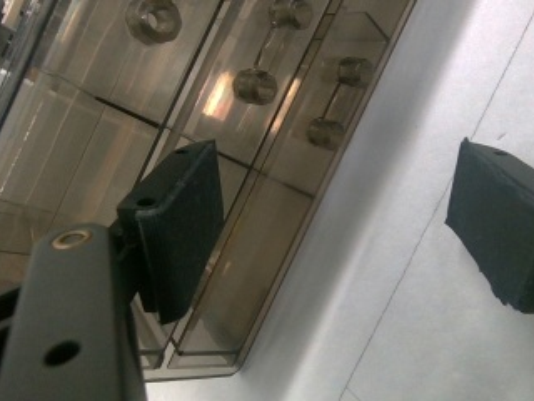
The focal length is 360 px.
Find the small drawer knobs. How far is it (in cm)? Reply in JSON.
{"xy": [256, 84], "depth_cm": 11.1}
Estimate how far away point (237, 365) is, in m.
0.15
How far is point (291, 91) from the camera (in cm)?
12.3
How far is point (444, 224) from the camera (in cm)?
11.4
